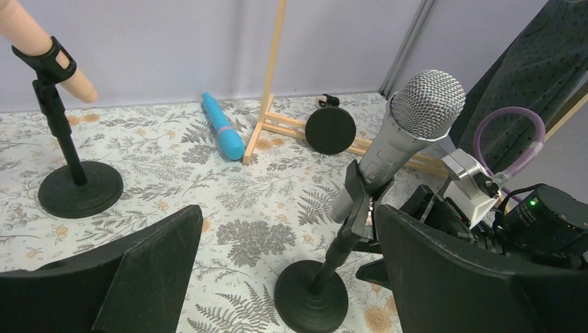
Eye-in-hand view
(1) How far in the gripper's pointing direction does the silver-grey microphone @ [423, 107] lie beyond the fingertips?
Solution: 7.6 cm.
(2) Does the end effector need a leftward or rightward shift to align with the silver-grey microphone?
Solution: Right.
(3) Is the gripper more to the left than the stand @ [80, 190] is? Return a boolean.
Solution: False
